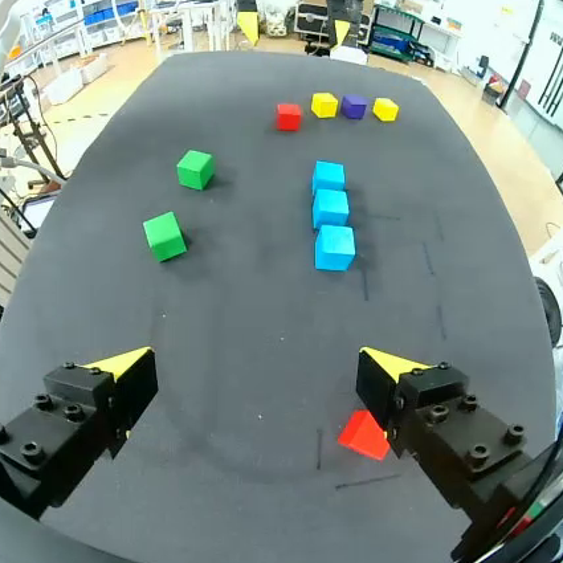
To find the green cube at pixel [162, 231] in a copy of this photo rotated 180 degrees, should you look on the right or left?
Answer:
Right
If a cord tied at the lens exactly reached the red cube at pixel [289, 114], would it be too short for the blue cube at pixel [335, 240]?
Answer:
No
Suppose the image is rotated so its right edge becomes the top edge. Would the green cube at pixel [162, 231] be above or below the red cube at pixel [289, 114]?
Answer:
Below
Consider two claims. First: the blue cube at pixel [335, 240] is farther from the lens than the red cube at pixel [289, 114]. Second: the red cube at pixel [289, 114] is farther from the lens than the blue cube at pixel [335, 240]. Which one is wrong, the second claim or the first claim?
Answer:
The first claim
